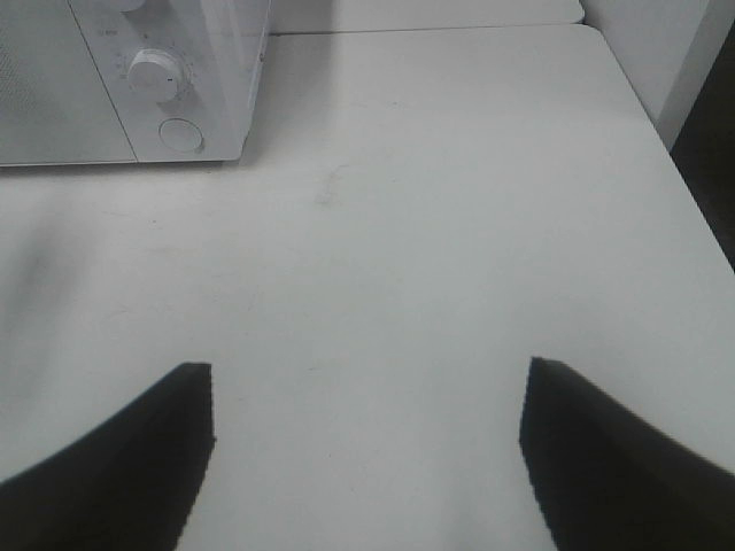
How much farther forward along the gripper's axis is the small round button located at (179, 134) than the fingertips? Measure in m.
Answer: 0.399 m.
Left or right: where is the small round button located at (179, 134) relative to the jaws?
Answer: Left.
